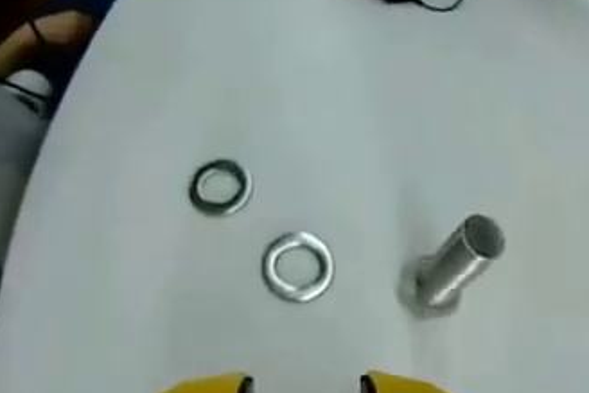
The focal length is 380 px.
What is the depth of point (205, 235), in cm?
19.9
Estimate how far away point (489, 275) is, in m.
0.184
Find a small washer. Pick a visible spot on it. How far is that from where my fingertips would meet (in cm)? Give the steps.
Where the fingertips would meet: pixel (304, 384), depth ≈ 12.5 cm
Small washer: pixel (291, 239), depth ≈ 19.6 cm
Forward = object depth - fingertip depth = 19.6 - 12.5 = 7.1 cm
Right of the fingertips ≈ -0.5 cm
Down from the fingertips ≈ -4.7 cm
Distance = √(forward² + right² + down²) = √(7.1² + (-0.5)² + (-4.7)²) = 8.5 cm
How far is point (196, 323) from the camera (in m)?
0.176
